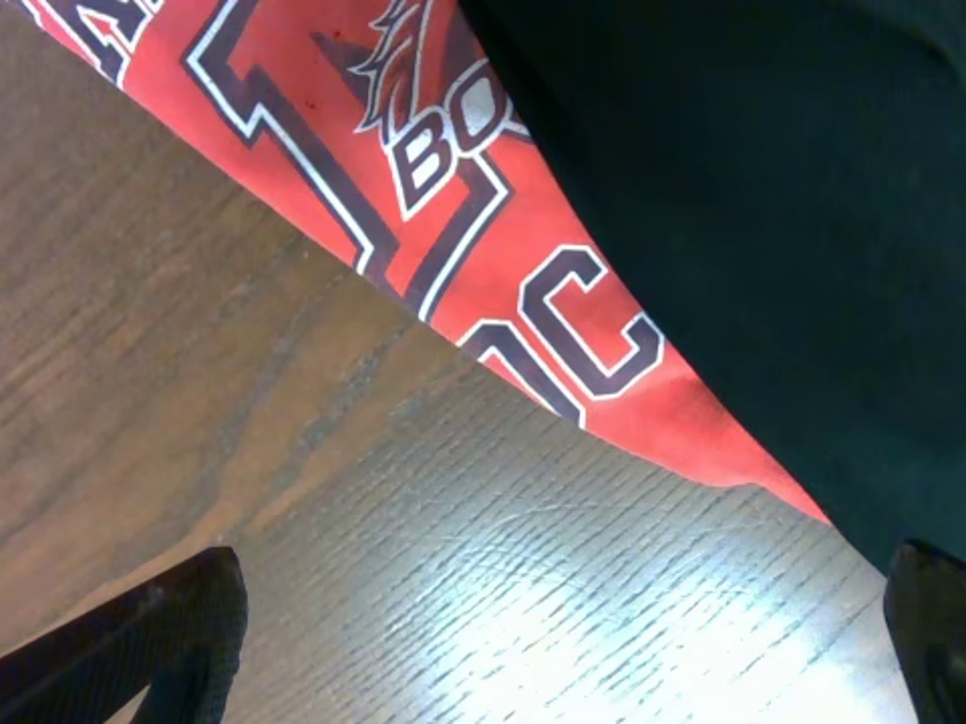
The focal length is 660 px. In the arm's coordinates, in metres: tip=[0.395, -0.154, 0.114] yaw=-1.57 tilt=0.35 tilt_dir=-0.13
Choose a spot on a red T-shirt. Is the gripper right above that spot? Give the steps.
Red T-shirt: at (325, 159)
Going straight down, the gripper lands at: (544, 433)
Offset right in the picture ≈ -0.067 m
Offset up in the picture ≈ 0.087 m
Picture right, in the arm's axes = (cos(yaw), sin(yaw)) = (cos(-1.57), sin(-1.57)) = (0.001, -1.000)
Picture up, in the arm's axes = (-sin(yaw), cos(yaw)) = (1.000, 0.001)
Move = offset right × picture right + offset up × picture up = -0.067 × (0.001, -1.000) + 0.087 × (1.000, 0.001) = (0.087, 0.067) m
Goal = tip + move = (0.395, -0.154) + (0.087, 0.067) = (0.482, -0.087) m
Distance to move = √(0.087² + 0.067²) = 0.110 m
Lined up (within 0.02 m)? 0.110 ≥ 0.02, so no
